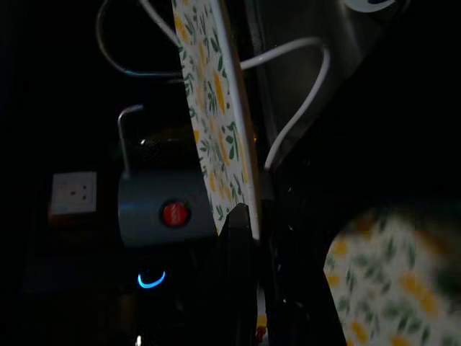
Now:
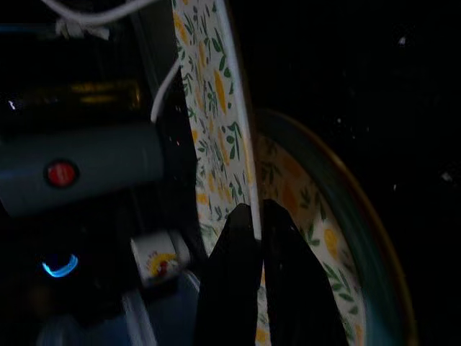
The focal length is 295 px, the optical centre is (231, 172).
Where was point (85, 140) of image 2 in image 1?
[200, 182]
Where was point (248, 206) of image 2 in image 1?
on the gripper
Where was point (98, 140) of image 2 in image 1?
hidden
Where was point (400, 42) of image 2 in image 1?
out of view
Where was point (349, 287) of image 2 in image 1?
out of view
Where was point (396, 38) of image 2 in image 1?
out of view
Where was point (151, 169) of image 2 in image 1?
hidden
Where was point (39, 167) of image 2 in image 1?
[156, 204]
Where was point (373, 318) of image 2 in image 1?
out of view
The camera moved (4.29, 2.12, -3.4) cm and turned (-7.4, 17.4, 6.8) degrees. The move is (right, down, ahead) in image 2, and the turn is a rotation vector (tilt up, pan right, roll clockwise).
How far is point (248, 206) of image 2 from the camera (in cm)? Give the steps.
Same point in image 1: it moves with the camera, so can't triangulate
Depth ≈ 9.7 cm
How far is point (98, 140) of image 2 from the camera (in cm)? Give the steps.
Same point in image 1: hidden, so can't triangulate
Depth ≈ 46.7 cm
